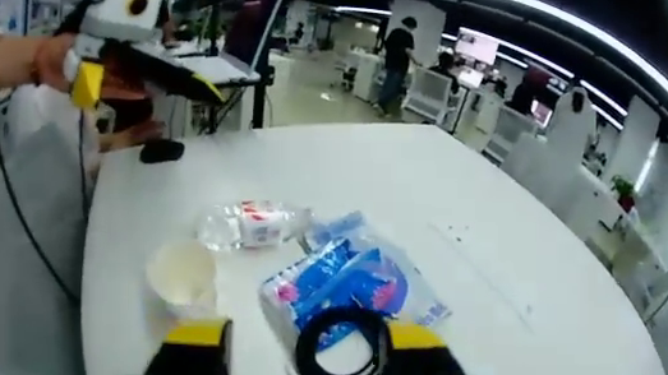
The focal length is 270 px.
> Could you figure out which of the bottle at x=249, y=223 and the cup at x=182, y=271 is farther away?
the bottle
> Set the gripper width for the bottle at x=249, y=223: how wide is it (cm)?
approx. 6.0 cm
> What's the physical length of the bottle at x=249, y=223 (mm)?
approx. 163 mm
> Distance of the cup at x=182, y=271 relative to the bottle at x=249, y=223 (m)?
approx. 0.112 m
